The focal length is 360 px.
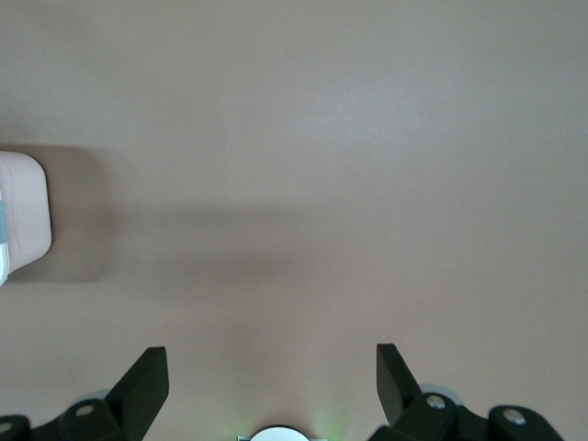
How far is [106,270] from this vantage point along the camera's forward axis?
2.210 ft

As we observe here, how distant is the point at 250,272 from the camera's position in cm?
66.2

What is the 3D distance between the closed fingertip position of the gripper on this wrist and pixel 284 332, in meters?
0.540

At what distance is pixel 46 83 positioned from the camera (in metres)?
0.611

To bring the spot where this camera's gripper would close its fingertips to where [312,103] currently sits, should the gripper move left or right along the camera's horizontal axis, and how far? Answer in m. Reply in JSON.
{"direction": "right", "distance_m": 0.039}

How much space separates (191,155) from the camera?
62.5cm

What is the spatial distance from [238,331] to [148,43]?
0.537 meters

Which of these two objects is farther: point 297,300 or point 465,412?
point 297,300

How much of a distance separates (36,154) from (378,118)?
61.3cm

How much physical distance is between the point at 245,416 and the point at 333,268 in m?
0.363

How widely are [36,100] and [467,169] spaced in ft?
2.494

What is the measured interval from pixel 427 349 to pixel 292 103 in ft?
1.703

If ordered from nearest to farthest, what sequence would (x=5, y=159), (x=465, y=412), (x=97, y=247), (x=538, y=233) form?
(x=465, y=412) < (x=5, y=159) < (x=538, y=233) < (x=97, y=247)

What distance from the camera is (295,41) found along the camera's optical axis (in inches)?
22.90

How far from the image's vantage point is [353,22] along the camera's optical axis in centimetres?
57.2

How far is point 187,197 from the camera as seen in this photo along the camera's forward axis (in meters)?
0.640

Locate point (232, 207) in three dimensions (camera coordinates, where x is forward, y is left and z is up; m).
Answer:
(0.640, 0.114, 0.027)

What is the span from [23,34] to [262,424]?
0.841 meters

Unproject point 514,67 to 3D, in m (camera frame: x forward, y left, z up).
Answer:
(0.575, -0.356, 0.252)

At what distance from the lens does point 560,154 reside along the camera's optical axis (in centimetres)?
59.8

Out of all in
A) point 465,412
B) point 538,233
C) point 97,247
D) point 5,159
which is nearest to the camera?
point 465,412

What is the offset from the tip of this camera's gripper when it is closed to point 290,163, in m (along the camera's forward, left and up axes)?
(0.457, -0.001, 0.161)

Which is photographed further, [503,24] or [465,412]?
[503,24]

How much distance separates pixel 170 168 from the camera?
0.631 meters

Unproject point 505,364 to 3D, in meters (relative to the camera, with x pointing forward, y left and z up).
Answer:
(0.674, -0.401, -0.273)

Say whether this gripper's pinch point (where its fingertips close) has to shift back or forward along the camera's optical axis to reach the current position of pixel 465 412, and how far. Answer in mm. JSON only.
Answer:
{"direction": "back", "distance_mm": 58}
